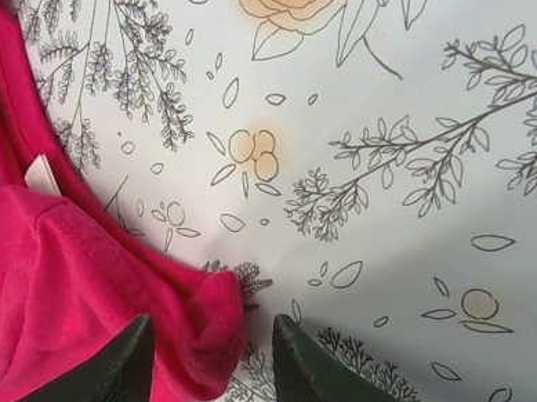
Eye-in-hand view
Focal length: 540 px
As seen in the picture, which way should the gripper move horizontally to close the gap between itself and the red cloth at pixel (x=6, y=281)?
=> left
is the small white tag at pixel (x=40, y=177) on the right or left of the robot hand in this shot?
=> left
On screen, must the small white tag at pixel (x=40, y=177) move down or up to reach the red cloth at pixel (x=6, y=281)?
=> down
